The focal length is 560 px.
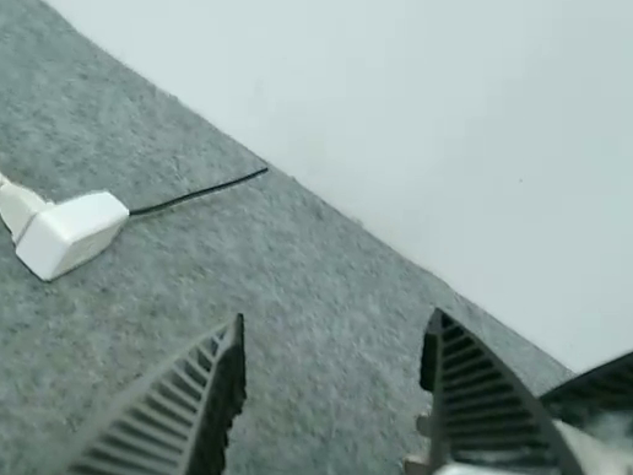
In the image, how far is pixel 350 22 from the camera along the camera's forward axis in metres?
0.379

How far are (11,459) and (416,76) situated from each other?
0.332 meters

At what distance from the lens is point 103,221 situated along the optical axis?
0.693 ft

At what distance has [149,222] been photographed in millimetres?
259

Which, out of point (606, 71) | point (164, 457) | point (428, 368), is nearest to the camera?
point (164, 457)

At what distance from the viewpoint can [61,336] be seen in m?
0.198

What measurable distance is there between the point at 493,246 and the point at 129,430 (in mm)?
409

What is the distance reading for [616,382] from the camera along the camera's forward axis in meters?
0.122

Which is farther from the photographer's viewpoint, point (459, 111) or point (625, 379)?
point (459, 111)

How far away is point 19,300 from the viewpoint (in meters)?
0.196

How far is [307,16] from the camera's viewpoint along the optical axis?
378 millimetres

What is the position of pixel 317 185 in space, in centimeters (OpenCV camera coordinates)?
(0.0, -4.1, 44.1)

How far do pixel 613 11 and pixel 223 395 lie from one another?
1.205ft

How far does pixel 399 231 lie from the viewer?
1.495ft

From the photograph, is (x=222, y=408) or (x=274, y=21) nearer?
(x=222, y=408)

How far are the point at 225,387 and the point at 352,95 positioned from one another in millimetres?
328

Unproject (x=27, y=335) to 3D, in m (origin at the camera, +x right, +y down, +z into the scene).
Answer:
(-0.101, 0.034, 0.190)

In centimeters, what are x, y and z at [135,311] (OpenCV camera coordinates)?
(-7.4, 3.0, 22.3)

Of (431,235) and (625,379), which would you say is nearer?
(625,379)

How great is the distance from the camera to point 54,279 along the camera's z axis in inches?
8.18

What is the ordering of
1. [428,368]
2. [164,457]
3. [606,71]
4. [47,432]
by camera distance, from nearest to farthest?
[164,457]
[428,368]
[47,432]
[606,71]

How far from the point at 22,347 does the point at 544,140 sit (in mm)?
358

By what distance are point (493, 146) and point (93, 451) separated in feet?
1.251
